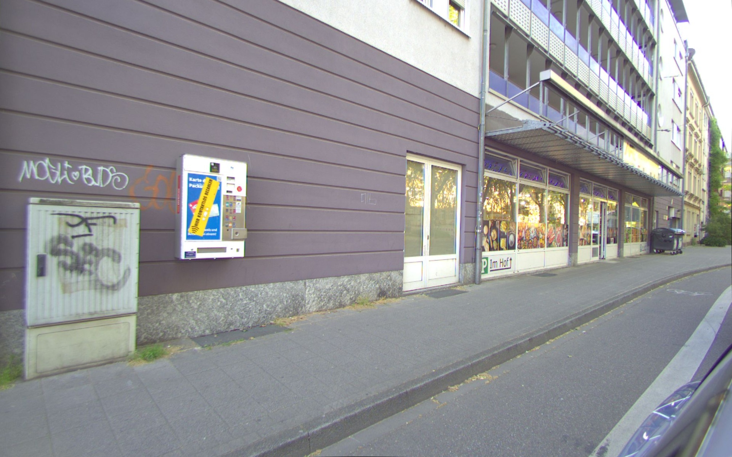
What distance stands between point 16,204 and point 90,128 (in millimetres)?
854

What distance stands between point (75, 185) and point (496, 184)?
16.2 m

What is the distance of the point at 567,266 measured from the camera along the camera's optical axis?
11896mm

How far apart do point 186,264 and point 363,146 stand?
10.0ft

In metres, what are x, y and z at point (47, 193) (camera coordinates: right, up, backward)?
(-2.70, 0.25, -3.26)

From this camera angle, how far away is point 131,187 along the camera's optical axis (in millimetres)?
3692

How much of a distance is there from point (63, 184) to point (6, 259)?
0.71 m

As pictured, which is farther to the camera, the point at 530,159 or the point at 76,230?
the point at 530,159

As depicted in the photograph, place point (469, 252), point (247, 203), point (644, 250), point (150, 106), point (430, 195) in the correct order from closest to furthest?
point (150, 106) < point (247, 203) < point (430, 195) < point (469, 252) < point (644, 250)

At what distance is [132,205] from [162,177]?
541 mm

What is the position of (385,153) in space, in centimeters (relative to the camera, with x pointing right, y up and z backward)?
(40, 111, -617)

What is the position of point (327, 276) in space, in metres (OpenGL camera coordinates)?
(-0.48, -0.72, -5.38)

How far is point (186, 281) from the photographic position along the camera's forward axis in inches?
159

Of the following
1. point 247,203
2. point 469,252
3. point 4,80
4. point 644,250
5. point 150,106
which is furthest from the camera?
point 644,250

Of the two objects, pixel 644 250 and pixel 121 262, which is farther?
pixel 644 250

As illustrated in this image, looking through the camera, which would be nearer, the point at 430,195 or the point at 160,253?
the point at 160,253

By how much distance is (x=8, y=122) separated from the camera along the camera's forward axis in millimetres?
3083

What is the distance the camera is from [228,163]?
13.5 ft

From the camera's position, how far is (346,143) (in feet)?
18.4

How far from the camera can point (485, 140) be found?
8.19 metres

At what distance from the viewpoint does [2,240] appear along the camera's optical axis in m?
3.07

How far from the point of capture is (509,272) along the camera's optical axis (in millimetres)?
9470

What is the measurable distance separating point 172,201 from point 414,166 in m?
4.29
